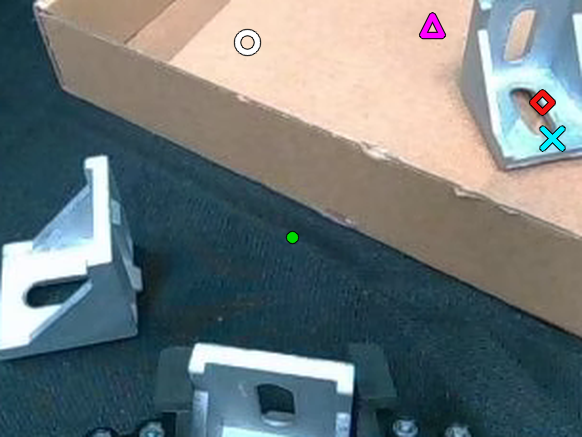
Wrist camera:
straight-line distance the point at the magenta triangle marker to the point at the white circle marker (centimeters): 7.2
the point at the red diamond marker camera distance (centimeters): 25.4
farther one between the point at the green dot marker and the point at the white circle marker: point at the white circle marker
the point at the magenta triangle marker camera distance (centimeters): 29.0
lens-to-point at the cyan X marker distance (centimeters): 24.6
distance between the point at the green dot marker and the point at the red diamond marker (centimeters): 9.6
